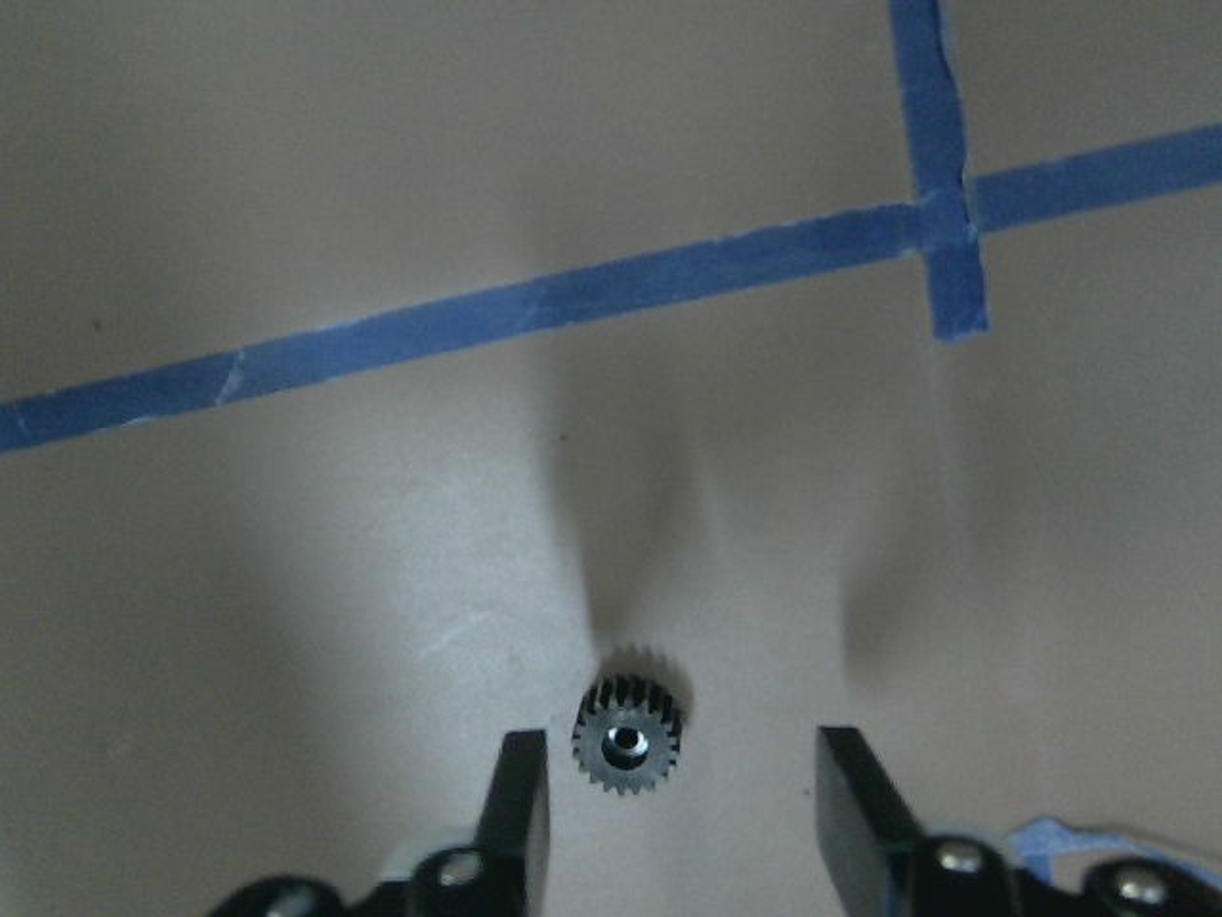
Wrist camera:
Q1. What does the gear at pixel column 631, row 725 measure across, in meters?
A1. 0.022m.

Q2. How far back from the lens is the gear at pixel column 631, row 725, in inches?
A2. 7.0in.

